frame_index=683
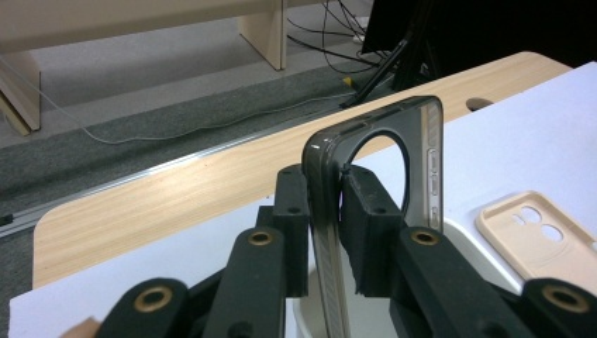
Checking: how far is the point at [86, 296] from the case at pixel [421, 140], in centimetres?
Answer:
24.6
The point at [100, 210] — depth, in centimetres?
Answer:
29.3
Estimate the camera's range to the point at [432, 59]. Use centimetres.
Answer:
136.2
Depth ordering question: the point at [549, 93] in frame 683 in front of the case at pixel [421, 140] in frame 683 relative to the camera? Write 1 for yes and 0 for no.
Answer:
0
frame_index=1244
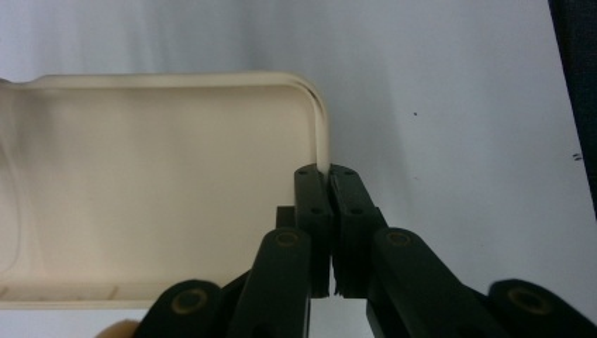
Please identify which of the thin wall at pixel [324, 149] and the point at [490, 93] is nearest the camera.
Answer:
thin wall at pixel [324, 149]
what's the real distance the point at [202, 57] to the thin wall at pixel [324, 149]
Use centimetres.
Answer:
11.9
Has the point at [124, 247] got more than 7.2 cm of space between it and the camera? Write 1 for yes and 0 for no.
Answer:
1
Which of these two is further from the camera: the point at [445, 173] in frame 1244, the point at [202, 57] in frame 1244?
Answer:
point at [202, 57] in frame 1244
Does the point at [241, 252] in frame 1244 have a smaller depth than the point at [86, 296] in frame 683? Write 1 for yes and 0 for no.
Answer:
1
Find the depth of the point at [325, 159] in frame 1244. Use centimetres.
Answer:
11.1
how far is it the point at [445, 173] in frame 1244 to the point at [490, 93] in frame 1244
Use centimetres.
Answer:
4.1
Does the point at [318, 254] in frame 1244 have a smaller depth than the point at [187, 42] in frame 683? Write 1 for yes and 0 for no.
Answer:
1
